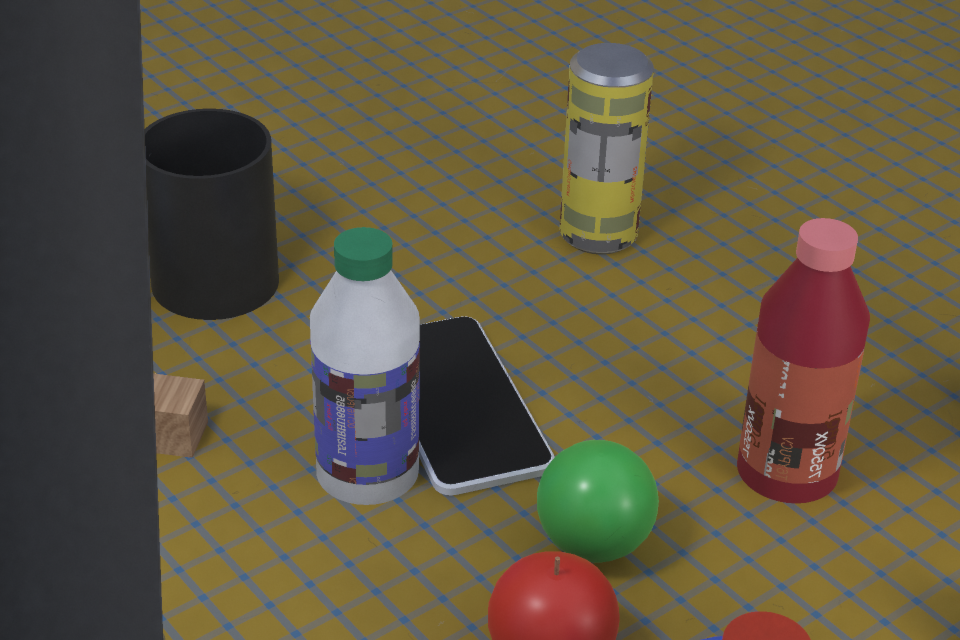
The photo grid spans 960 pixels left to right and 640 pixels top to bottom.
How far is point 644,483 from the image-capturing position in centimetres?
90.5

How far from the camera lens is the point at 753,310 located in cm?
111.7

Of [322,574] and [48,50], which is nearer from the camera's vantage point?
[48,50]

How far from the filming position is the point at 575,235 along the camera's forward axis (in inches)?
45.52

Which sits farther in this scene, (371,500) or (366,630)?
(371,500)

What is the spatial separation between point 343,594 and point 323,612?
1.6 centimetres

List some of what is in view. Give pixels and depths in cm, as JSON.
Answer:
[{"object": "mug", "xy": [211, 214], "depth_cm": 104.8}, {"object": "bottle", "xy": [365, 374], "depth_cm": 90.8}]

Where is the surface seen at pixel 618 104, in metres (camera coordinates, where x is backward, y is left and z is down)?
(-1.089, -0.086, -0.135)

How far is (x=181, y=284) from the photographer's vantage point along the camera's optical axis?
1082 mm

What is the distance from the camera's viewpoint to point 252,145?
109.8 cm

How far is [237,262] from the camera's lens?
1.075m

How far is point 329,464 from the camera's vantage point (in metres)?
0.956

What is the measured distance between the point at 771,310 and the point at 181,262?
0.371m

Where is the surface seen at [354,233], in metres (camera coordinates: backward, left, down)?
(-0.901, 0.065, -0.045)

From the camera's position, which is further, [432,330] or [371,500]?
[432,330]

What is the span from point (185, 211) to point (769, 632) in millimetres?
563

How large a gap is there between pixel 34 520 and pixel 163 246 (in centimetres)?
58.7

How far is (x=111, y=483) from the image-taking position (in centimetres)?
50.7
